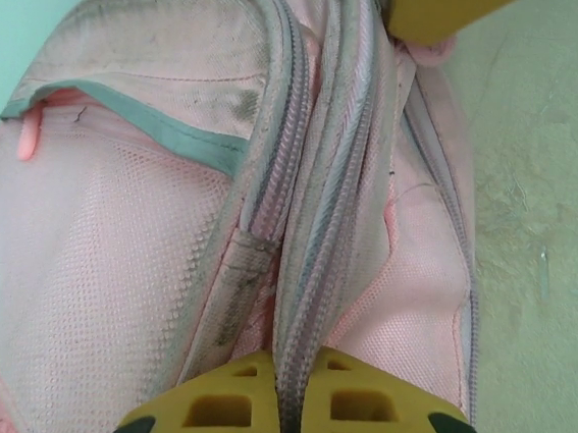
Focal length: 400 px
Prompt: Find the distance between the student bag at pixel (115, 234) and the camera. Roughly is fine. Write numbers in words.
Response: thirteen centimetres

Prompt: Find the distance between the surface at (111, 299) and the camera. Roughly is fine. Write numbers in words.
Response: twelve centimetres

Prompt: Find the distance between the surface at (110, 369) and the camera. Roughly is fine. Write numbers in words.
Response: eleven centimetres

